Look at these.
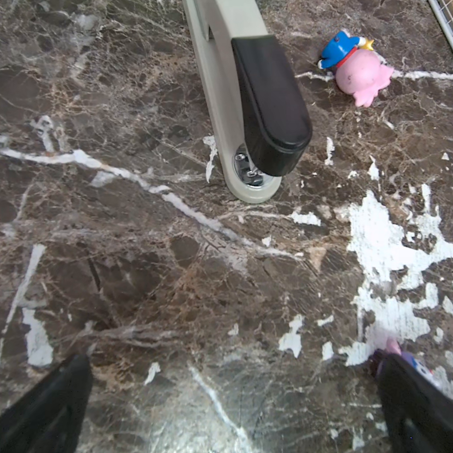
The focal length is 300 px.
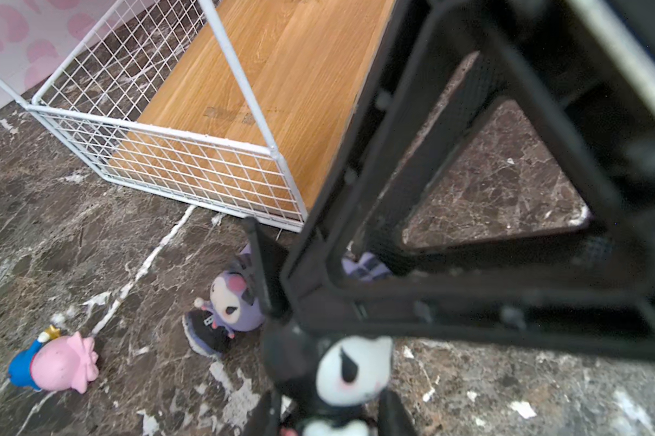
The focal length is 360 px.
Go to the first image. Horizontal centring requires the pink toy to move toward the left.
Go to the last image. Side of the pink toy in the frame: left.
